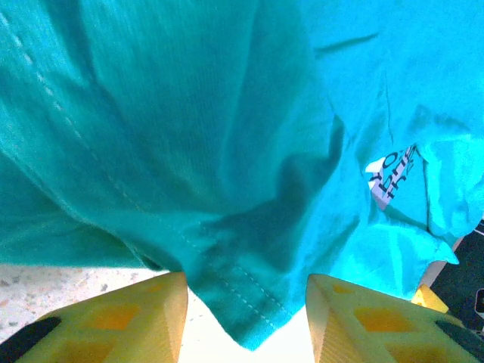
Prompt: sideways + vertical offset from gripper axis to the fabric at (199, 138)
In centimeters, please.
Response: Left 1.6 cm, then up 4.1 cm.

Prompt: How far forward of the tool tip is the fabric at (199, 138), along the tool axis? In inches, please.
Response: 1.0 in.

